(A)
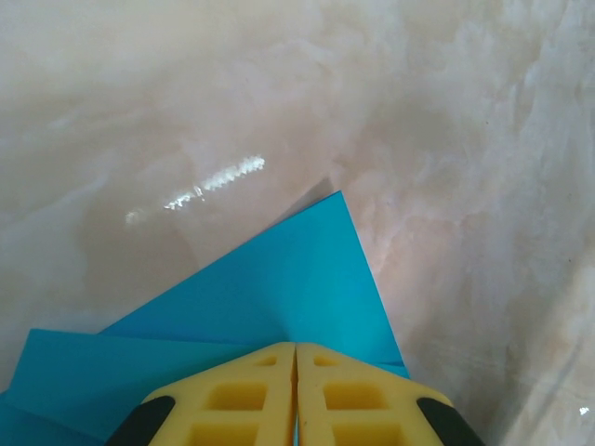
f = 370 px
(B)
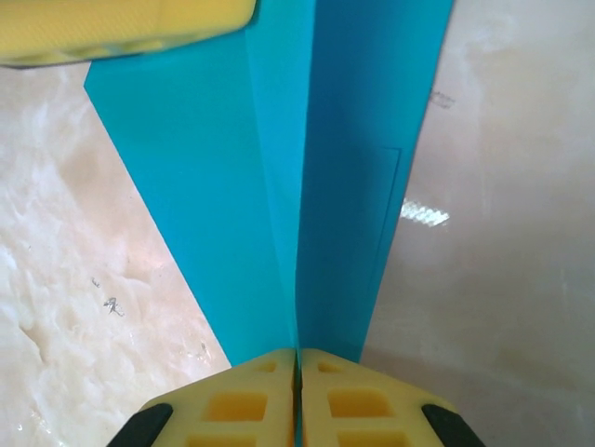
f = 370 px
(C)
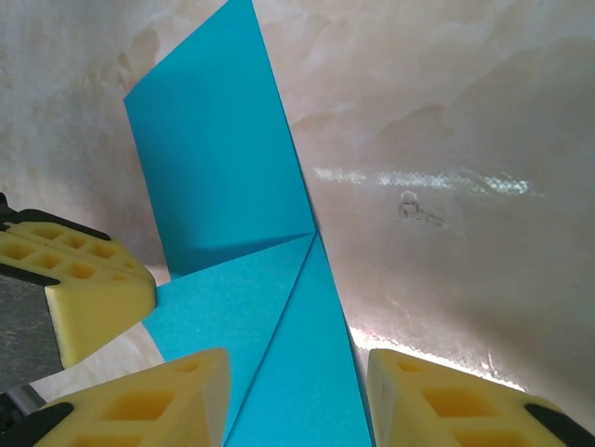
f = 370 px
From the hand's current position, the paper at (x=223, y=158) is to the left.
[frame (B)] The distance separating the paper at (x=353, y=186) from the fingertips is 4.7 cm.
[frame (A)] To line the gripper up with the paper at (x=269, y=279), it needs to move 0.6 cm to the left.
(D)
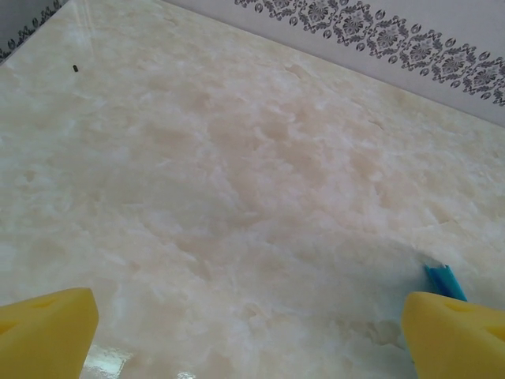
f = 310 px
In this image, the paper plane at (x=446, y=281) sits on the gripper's right.
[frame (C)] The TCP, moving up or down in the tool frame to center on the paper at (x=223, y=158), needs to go 3.1 cm up.
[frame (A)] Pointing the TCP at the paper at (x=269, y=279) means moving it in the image up.
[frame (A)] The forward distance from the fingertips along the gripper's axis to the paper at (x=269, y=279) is 0.7 cm.
